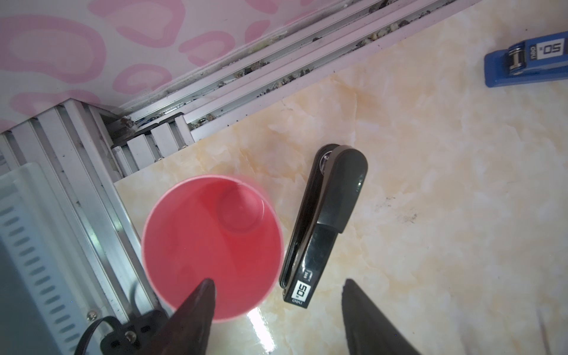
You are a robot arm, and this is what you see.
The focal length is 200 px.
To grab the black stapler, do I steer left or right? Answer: right
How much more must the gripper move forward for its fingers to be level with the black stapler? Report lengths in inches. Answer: 2.6 inches
